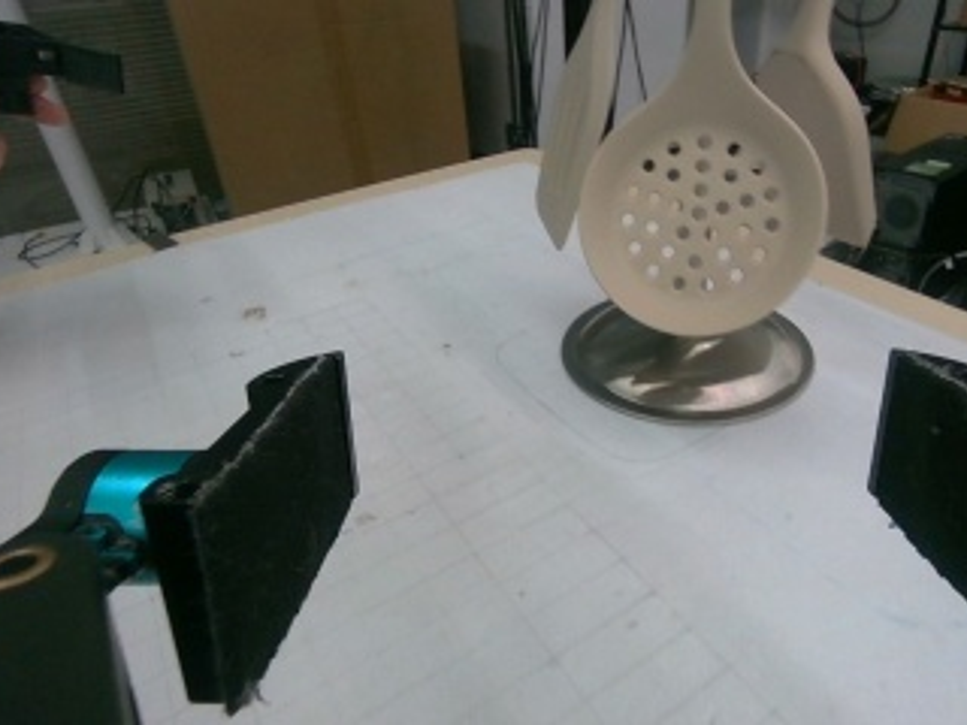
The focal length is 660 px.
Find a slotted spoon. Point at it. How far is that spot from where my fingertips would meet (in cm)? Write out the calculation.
Where the fingertips would meet: pixel (597, 399), depth ≈ 11.2 cm
Slotted spoon: pixel (702, 203), depth ≈ 29.2 cm
Forward = object depth − fingertip depth = 29.2 − 11.2 = 18.0 cm
Right of the fingertips ≈ 6.1 cm
Down from the fingertips ≈ -7.6 cm
Straight-line distance = √(forward² + right² + down²) = √(18.0² + 6.1² + (-7.6)²) = 20.5 cm
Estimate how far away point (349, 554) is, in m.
0.277
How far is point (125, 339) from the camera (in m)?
0.448
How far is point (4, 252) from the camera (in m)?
2.048
